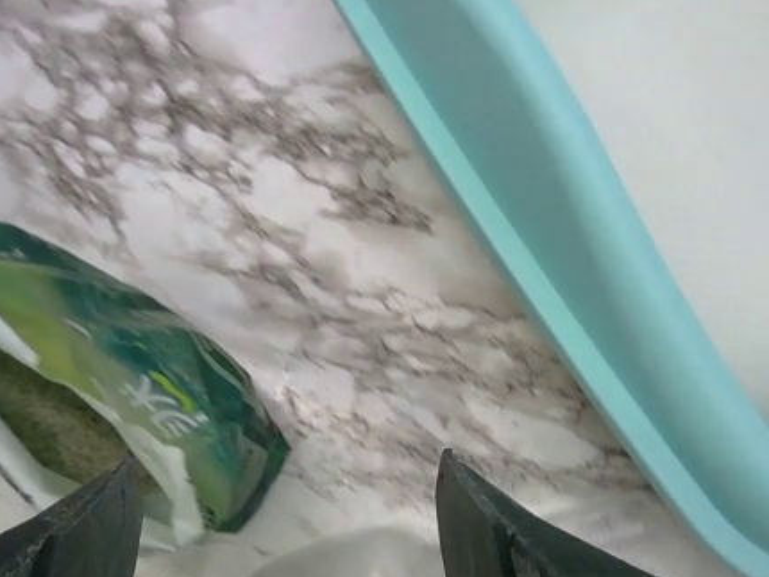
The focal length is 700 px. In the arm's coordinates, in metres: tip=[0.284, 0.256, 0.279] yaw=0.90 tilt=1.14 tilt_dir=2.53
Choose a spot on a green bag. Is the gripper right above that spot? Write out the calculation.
Green bag: at (58, 367)
Where the gripper would land: (373, 542)
Offset right in the image ~ -0.081 m
Offset up in the image ~ 0.044 m
Image right, in the arm's axes = (cos(yaw), sin(yaw)) = (cos(0.90), sin(0.90)) = (0.622, 0.783)
Image up, in the arm's axes = (-sin(yaw), cos(yaw)) = (-0.783, 0.622)
Move = offset right * image right + offset up * image up = -0.081 * (0.622, 0.783) + 0.044 * (-0.783, 0.622) = (-0.085, -0.036) m
New position = tip + move = (0.284, 0.256) + (-0.085, -0.036) = (0.199, 0.220) m
Distance to move = sqrt((-0.085)**2 + (-0.036)**2) = 0.092 m
Lined up (within 0.02 m)? 0.092 >= 0.02, so no
